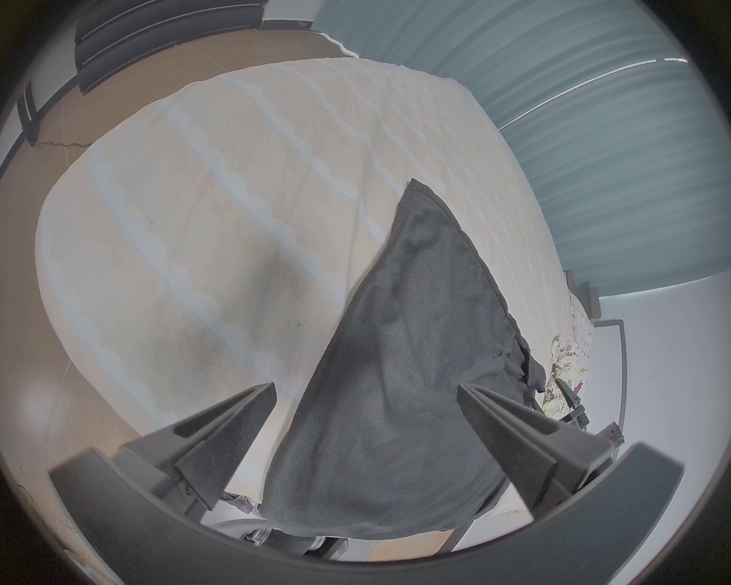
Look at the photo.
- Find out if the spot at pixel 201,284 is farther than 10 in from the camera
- No.
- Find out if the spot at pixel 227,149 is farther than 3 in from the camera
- Yes.
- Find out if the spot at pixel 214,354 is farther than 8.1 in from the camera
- No.
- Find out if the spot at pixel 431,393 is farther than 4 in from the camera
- Yes.
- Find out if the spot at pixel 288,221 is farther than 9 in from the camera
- No.
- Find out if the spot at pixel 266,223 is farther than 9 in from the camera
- No.
